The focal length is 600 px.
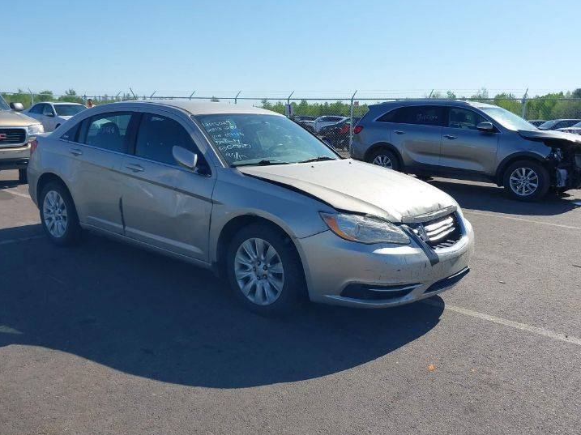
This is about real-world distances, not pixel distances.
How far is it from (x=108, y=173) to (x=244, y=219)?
1853mm

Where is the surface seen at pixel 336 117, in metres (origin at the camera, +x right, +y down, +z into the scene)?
(2.15, -4.63, 27.58)

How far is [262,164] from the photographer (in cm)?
525

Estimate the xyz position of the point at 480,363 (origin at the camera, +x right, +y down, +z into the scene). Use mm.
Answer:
(1270, 976, 3976)

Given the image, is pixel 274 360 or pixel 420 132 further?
pixel 420 132

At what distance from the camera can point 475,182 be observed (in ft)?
43.8

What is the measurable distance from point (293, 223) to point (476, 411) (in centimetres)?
179

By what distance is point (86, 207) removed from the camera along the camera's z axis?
6.23m

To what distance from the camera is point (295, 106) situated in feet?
85.2

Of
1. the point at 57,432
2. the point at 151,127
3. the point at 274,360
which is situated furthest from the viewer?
the point at 151,127

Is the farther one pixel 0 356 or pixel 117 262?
pixel 117 262

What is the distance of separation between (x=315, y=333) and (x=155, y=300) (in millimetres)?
1492

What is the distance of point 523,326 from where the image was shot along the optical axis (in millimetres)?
4598

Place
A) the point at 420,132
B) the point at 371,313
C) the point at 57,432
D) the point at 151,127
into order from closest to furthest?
the point at 57,432 < the point at 371,313 < the point at 151,127 < the point at 420,132

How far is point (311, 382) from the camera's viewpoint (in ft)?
12.1

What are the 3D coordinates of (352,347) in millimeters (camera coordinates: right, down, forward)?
(434, 913, 4197)

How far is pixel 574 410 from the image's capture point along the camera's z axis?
11.1 feet

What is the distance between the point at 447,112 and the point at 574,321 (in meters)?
7.38

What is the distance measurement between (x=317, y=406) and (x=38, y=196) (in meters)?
4.83

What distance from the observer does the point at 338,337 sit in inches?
171

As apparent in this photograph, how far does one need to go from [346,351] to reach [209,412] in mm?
1158

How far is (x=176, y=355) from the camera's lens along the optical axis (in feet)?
13.3
